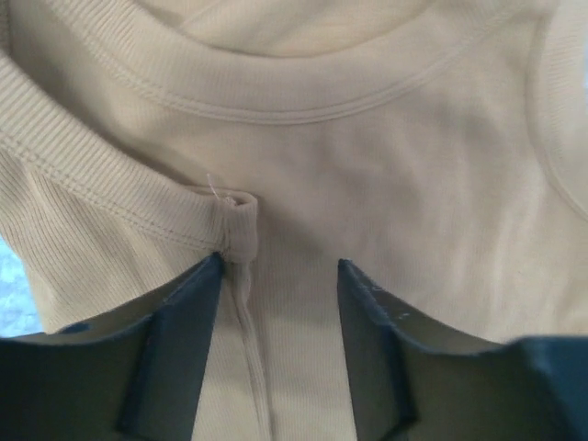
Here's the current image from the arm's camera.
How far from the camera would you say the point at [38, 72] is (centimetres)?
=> 12.3 cm
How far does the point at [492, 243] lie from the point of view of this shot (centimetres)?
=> 18.2 cm
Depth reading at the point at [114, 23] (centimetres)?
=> 12.3 cm
